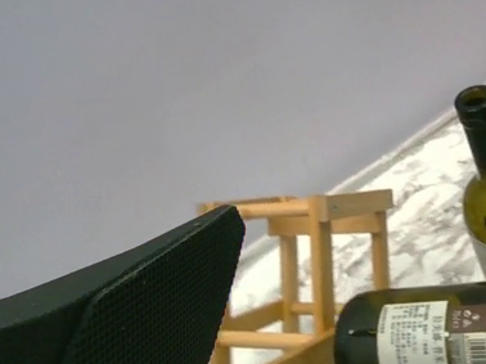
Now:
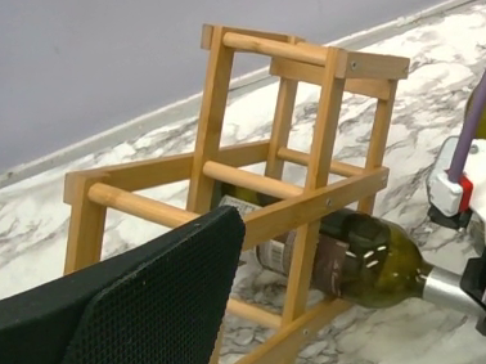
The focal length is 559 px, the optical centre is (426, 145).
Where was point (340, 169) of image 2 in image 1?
hidden
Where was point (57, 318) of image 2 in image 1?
on the gripper
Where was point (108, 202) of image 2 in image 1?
out of view
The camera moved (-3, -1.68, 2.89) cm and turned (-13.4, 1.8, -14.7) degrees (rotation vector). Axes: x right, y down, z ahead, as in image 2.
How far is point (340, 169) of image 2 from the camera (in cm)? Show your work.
Same point in image 1: hidden, so can't triangulate
Depth ≈ 52.5 cm
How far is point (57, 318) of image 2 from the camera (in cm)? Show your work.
Same point in image 1: it moves with the camera, so can't triangulate
Depth ≈ 7.6 cm
